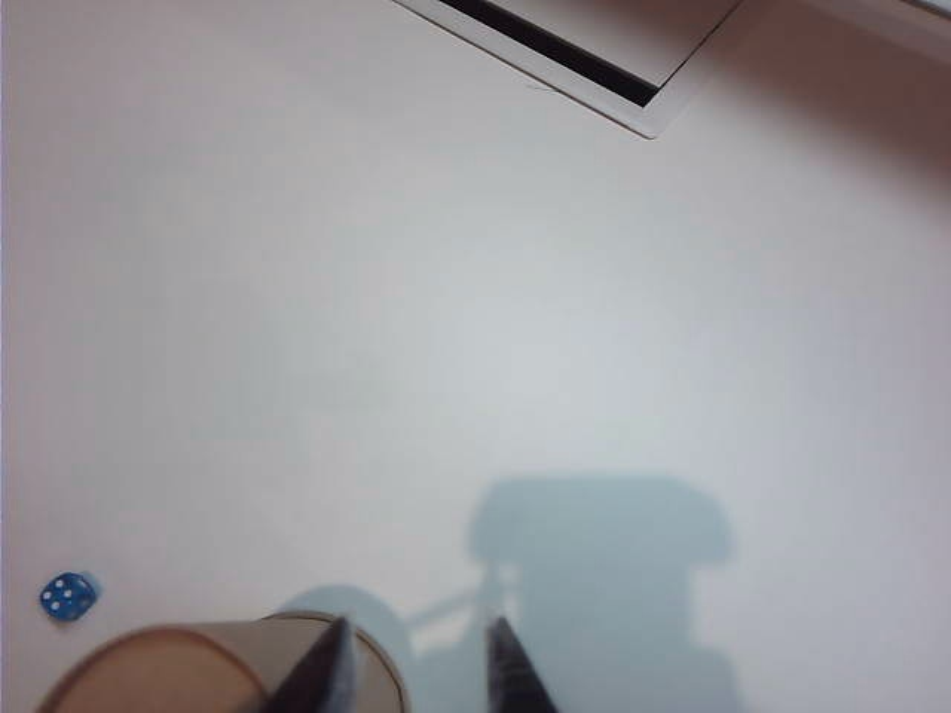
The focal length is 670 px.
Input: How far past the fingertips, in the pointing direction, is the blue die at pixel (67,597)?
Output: Approx. 8.2 centimeters
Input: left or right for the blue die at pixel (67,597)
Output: Left
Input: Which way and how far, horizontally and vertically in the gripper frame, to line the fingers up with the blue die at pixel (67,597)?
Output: 12.8 centimeters to the left; 10.1 centimeters down
